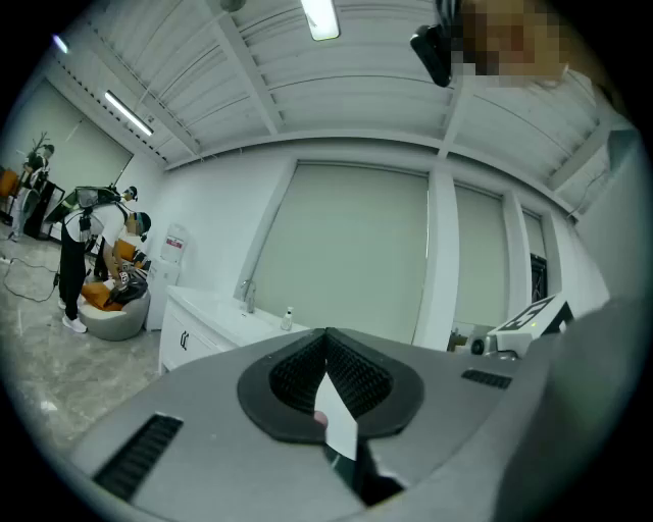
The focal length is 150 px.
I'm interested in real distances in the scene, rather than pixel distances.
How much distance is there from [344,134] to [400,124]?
62.1 centimetres

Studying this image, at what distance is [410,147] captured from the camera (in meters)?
1.37

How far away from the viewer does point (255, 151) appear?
1.87 metres

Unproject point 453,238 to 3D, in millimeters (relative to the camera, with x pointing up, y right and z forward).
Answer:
(167, 1081, 1064)

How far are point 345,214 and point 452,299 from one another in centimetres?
118.6

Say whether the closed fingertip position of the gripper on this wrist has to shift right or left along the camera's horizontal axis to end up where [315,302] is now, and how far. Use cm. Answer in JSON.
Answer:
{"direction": "left", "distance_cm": 8.3}

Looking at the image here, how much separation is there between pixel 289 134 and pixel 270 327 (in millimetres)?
2060

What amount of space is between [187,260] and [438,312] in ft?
8.64

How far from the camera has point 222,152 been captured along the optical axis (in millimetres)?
2113

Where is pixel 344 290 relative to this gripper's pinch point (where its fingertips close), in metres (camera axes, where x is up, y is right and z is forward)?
(-0.218, 0.159, 1.162)

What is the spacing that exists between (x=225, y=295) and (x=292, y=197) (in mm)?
1240

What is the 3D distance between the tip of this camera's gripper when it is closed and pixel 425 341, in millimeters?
1211

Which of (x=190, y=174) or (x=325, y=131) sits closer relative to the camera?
(x=325, y=131)

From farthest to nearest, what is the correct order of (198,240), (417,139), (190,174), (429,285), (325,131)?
(190,174) → (198,240) → (325,131) → (417,139) → (429,285)

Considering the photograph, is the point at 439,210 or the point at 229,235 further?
the point at 229,235

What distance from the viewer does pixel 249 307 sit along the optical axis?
43.80 inches

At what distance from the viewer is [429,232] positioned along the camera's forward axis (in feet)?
4.14

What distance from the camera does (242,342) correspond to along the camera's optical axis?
0.62 meters

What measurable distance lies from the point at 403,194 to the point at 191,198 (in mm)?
2992

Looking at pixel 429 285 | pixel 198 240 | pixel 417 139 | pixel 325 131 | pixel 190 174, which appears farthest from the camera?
pixel 190 174

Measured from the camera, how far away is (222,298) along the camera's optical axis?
1217 millimetres

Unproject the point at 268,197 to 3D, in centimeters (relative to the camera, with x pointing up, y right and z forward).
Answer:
(64.4, -58.8, 151.6)

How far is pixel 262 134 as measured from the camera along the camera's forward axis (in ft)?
5.79

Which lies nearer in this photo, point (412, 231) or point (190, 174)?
point (412, 231)

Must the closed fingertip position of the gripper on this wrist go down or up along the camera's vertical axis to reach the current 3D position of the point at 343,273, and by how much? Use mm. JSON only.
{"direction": "down", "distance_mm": 83}

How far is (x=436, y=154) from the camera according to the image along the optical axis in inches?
50.87

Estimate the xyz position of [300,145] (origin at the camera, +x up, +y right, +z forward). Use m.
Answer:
(1.431, -0.303, 1.683)
